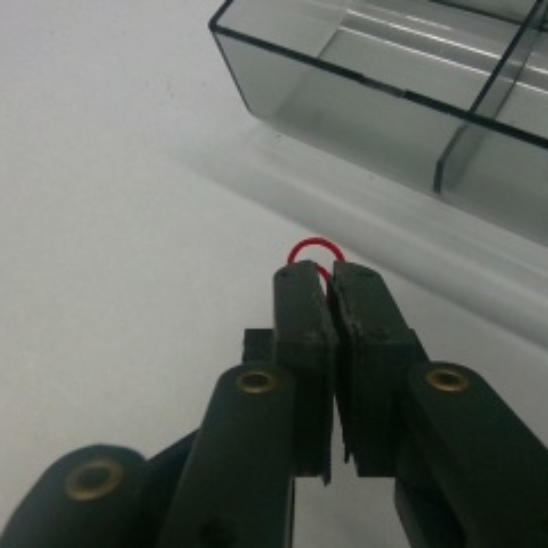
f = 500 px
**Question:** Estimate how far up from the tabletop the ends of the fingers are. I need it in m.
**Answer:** Approx. 0.021 m.

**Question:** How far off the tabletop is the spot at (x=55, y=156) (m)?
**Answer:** Approx. 0.000 m.

